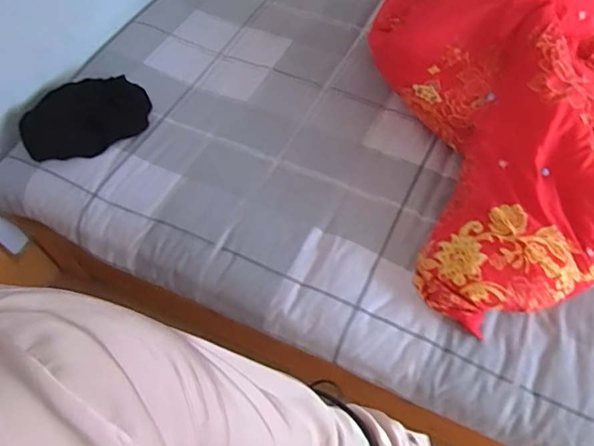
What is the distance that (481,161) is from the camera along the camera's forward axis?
42.94 inches

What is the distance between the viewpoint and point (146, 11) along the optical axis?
1446 mm

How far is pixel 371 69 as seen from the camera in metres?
1.379

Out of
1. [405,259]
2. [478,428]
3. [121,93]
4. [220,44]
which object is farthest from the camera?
[220,44]

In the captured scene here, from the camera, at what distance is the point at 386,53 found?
1208mm

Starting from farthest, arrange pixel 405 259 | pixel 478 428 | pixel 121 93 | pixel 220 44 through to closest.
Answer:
pixel 220 44
pixel 121 93
pixel 405 259
pixel 478 428

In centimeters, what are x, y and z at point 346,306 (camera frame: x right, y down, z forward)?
(10.1, 17.0, 103.4)

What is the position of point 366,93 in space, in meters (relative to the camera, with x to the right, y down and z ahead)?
(0.182, -0.340, 1.341)

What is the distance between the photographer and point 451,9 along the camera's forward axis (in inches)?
45.72

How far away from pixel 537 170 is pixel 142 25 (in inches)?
41.76

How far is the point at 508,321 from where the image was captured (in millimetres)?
1006

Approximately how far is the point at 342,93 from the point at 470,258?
572 millimetres

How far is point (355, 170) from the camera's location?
122.1 centimetres

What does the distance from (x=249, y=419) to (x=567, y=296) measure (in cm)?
86.6

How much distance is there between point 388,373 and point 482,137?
542mm

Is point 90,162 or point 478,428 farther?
point 90,162

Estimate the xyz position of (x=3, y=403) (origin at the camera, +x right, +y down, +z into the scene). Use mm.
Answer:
(-106, 65, 184)

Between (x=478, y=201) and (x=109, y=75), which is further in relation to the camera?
(x=109, y=75)

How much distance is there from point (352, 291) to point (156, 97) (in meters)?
0.688

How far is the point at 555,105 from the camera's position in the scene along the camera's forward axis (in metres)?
1.029

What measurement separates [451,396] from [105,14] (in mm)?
1272

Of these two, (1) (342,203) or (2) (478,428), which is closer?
(2) (478,428)

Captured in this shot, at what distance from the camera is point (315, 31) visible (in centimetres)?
145.1
